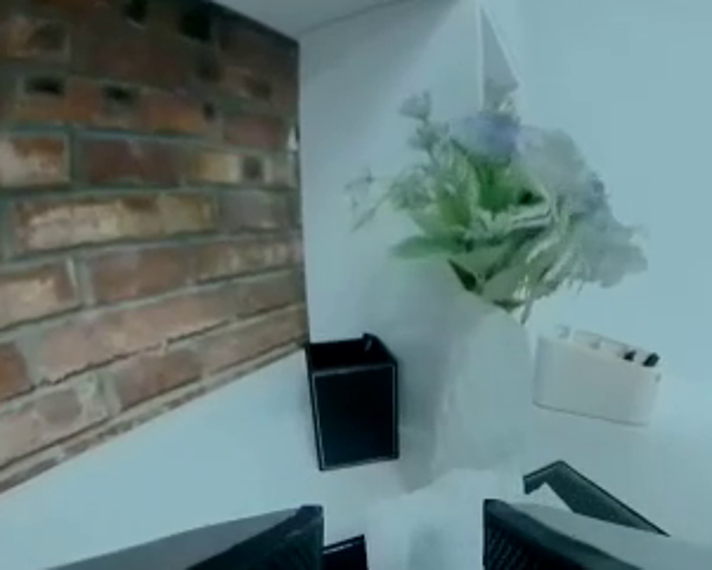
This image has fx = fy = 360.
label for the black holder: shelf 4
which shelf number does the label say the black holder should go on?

it should go on shelf 4.

What's the depth to the small black holder seen at (351, 400) (mm)? No need to be exact.

339 millimetres

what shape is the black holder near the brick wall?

boxy, with rectangular sides

What's the camera's distance to the spot at (339, 50) (mm)? No need to be exact.

389 millimetres

Determine whether the spot at (599, 53) is located at a distance greater than 300 millimetres from the camera.

yep

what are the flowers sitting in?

the flowers are in a white vase.

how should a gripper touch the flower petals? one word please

gently

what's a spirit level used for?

it's used to check whether a surface is perfectly horizontal or vertical.

What depth would a depth sensor at the camera report for the spot at (507, 24) (mm)? No need to be exact.

510 millimetres

